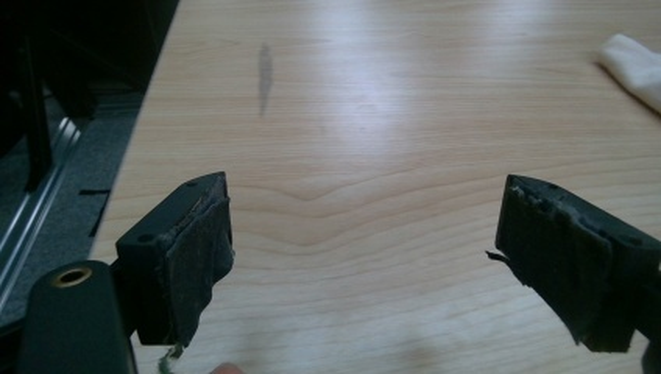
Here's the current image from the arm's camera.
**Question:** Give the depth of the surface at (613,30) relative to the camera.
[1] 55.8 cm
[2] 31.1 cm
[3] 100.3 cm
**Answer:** [2] 31.1 cm

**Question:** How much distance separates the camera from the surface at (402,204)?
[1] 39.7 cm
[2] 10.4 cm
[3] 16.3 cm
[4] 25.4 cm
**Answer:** [3] 16.3 cm

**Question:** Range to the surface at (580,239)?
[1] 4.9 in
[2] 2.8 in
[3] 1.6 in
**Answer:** [2] 2.8 in

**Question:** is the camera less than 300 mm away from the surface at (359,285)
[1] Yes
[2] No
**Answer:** [1] Yes

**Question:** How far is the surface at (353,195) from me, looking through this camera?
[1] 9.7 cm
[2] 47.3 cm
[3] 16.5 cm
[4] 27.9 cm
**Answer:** [3] 16.5 cm

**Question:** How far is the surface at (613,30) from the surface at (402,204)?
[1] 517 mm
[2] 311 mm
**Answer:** [2] 311 mm

